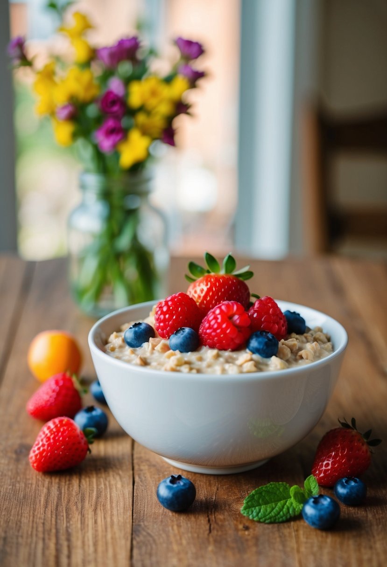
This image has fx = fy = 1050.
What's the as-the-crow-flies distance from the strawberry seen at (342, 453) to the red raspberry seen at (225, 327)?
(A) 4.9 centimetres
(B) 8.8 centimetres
B
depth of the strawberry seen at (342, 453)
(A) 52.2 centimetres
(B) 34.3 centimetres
A
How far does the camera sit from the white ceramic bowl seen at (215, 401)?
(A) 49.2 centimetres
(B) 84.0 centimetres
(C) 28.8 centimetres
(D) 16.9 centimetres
A
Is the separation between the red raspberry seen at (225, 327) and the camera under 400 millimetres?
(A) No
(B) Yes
A
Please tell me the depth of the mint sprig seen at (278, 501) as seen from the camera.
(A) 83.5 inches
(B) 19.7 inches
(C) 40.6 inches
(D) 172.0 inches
B
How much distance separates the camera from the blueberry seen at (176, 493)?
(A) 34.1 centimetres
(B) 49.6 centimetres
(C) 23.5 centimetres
B
